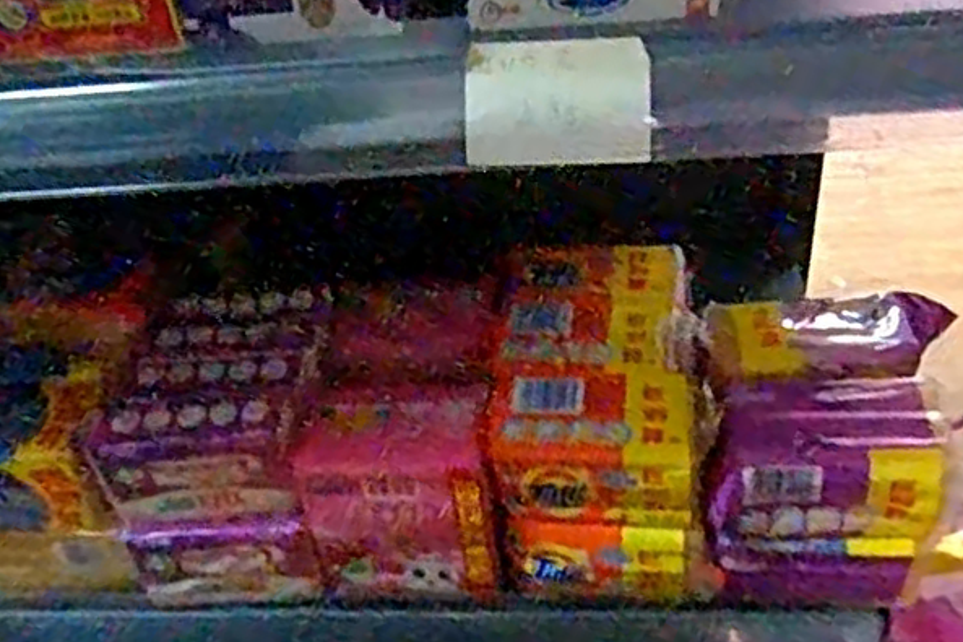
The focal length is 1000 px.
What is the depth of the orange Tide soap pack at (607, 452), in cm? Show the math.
Edges: (487, 442), (699, 442)
Actual size ≈ 12.1 cm
Size in the image = 699 - 487 = 212 px
Distance = focal length × actual size / size in the image = 1000 × 12.1 / 212 = 57.1 cm
